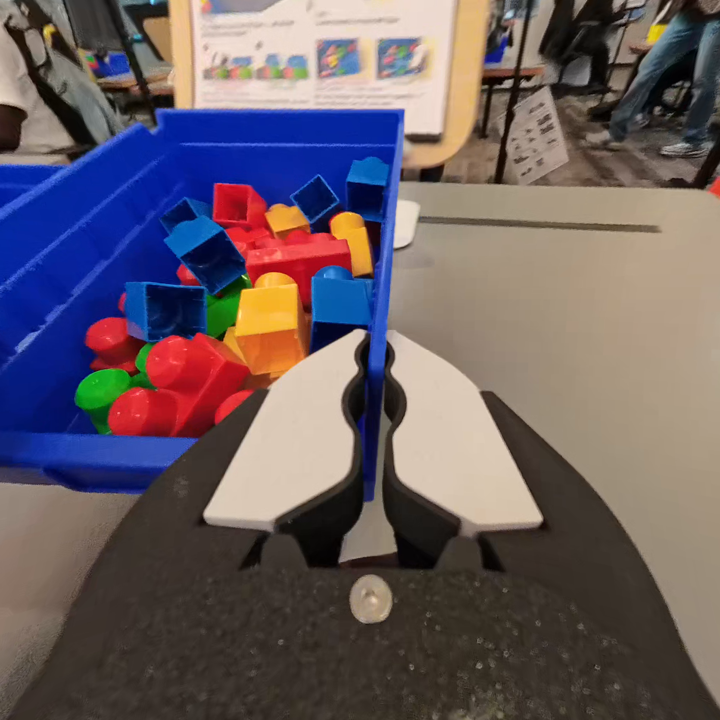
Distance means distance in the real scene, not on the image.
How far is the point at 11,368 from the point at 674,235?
686mm

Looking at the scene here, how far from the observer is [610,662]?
4.2cm

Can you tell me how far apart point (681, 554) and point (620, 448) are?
6.9 cm

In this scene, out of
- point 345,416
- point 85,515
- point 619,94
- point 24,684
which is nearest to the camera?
point 345,416

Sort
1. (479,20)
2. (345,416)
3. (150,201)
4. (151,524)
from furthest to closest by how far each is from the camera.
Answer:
(479,20) > (150,201) > (345,416) > (151,524)

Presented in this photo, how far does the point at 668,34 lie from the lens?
8.412 feet

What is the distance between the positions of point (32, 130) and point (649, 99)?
492.9 cm

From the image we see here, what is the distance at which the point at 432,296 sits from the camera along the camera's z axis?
387 millimetres

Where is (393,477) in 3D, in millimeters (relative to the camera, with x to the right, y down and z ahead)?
(7, 24, 71)

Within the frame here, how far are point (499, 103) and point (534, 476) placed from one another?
531.0 centimetres

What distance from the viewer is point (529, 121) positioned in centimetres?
193.2

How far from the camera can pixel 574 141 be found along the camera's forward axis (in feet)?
10.611

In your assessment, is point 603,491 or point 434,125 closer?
point 603,491

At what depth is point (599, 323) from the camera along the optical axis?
0.335m

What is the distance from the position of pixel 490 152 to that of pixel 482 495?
383.9cm

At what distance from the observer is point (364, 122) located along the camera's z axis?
0.291m

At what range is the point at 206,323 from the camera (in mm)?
225

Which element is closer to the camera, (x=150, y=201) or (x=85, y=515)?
(x=85, y=515)

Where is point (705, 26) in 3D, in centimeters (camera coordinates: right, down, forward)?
(252.1, -242.8, 239.7)

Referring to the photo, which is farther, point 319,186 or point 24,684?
point 319,186

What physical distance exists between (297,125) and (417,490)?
1.079 feet

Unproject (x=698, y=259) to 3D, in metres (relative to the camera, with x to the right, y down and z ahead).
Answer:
(0.418, -0.123, 0.407)

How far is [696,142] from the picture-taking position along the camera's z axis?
108.02 inches
